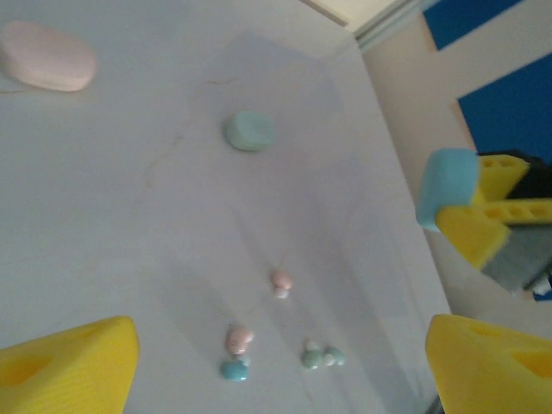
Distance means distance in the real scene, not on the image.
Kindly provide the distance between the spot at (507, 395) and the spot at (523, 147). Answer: 27.8 inches.
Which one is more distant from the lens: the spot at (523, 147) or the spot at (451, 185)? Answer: The spot at (523, 147).
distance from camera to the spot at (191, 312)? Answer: 11.0 inches.
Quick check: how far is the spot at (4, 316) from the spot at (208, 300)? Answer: 5.5 inches.
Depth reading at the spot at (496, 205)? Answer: 8.0 inches.
